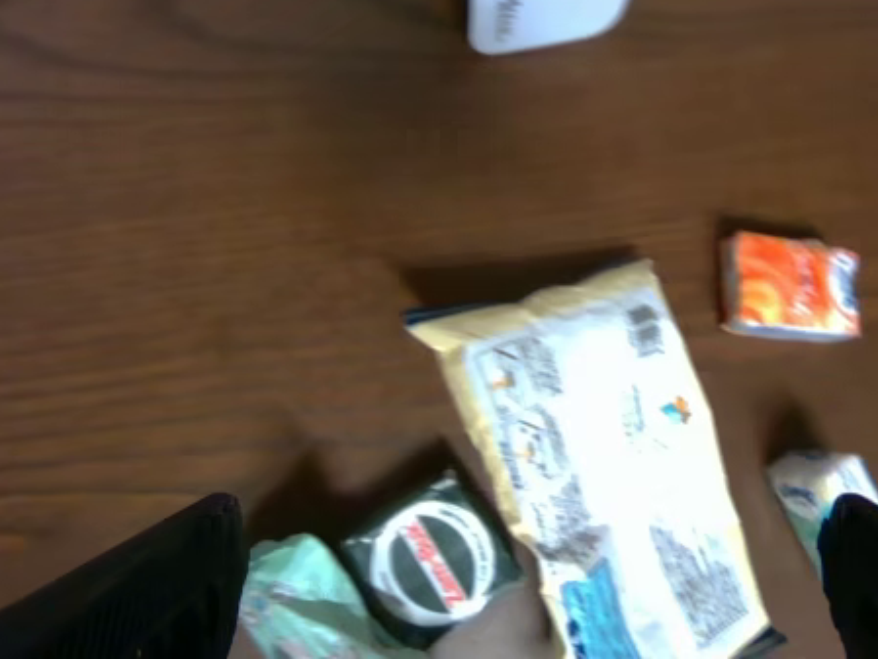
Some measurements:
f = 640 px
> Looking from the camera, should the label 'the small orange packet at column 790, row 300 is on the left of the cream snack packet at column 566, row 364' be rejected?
yes
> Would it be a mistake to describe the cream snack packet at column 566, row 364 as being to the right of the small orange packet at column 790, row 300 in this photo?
yes
